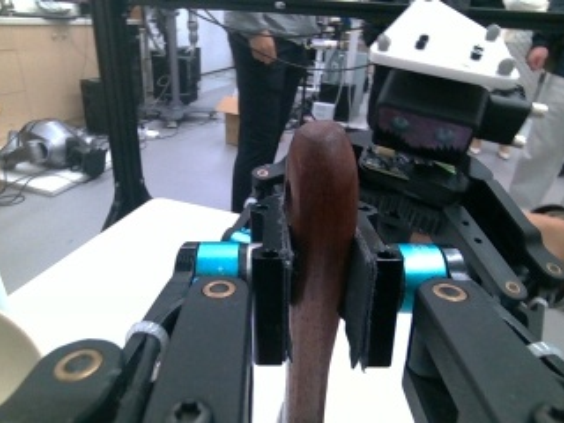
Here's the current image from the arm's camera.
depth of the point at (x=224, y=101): 288 cm.
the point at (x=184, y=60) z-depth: 382 cm.
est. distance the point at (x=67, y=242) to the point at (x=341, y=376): 163 cm.
